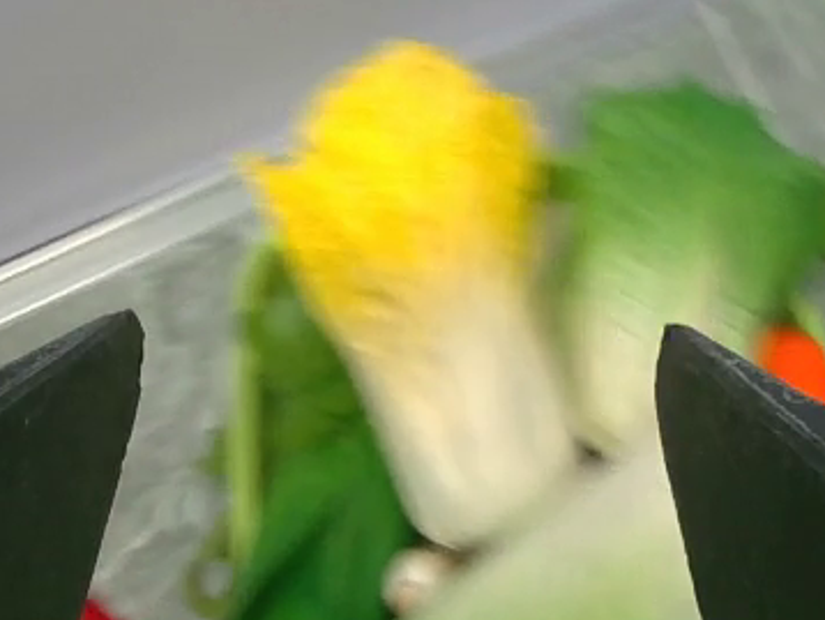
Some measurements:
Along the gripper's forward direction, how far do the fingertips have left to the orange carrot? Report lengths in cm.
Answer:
Around 13.5 cm forward.
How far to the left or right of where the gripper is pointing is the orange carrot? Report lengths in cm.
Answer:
Probably 16.4 cm right.
